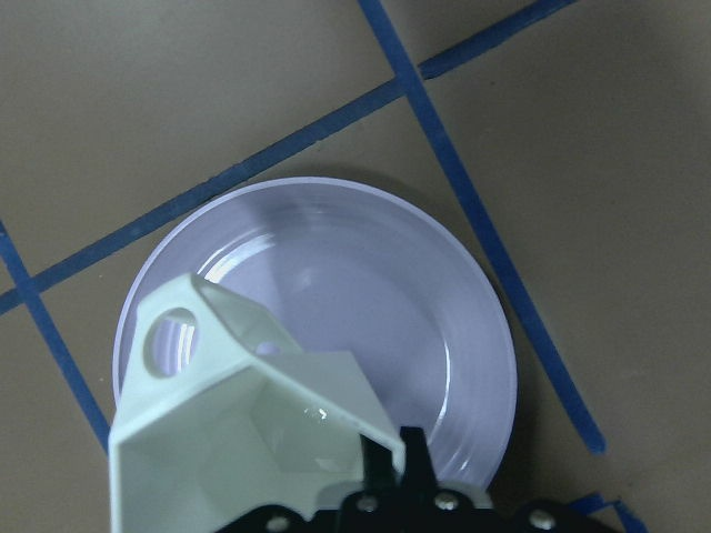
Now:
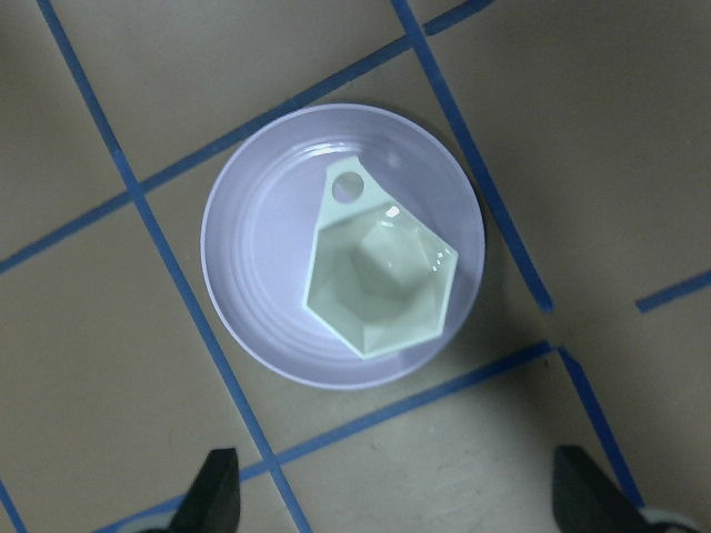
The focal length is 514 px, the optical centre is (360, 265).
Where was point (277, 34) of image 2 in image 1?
[218, 77]
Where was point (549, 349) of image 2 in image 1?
[602, 504]
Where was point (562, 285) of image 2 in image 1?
[618, 419]
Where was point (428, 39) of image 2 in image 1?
[426, 84]
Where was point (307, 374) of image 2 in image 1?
out of view
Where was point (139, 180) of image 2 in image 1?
[32, 274]
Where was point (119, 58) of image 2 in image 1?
[2, 109]
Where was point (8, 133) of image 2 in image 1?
out of view
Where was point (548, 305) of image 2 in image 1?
[599, 447]
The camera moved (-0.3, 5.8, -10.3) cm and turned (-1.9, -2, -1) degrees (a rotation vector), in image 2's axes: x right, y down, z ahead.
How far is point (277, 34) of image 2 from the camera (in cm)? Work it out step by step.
Same point in image 1: (218, 77)
Lens distortion: small
Corrected for the turn = (218, 77) rotated by (1.9, 2, 1) degrees = (239, 57)
Parallax in x = 239 - 277 = -38 px
Pixels from centre = 239 - 360 = -121 px
Depth = (focal length × move right - pixels from centre × move ahead) / parallax = (514 × (-0.3) - (-121) × (-10.3)) / (-38) = (-154.2 - 1246.3) / (-38) = -1400.5 / (-38) = 36.9 cm
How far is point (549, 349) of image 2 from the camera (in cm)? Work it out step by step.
Same point in image 1: (602, 504)
Lens distortion: small
Corrected for the turn = (602, 504) rotated by (1.9, 2, 1) degrees = (616, 492)
Parallax in y = 492 - 349 = 143 px
Pixels from centre = 492 - 265 = 227 px
Depth = (focal length × move down - pixels from centre × move ahead) / parallax = (514 × 5.8 - 227 × (-10.3)) / 143 = (2981.2 - (-2338.1)) / 143 = 5319.3 / 143 = 37.2 cm
